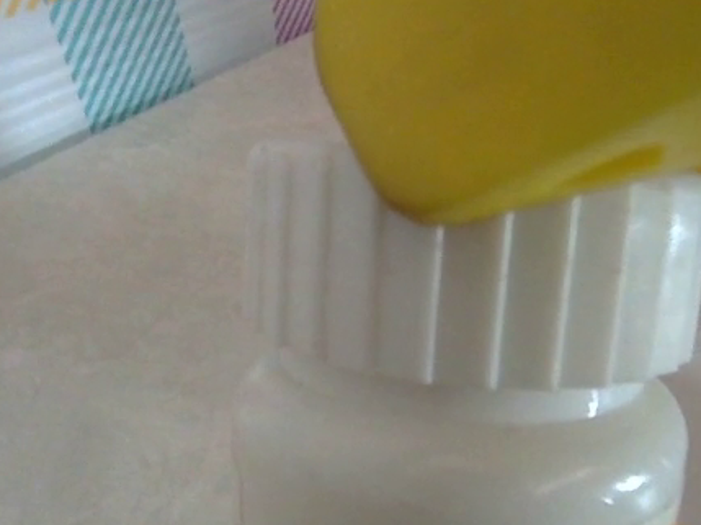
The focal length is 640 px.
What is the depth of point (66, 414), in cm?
28.9
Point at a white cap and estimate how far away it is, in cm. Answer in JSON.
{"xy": [572, 293], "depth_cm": 4.8}
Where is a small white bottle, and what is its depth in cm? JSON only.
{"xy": [463, 432], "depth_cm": 5.0}
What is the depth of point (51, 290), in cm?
33.4
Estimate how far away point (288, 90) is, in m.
0.477
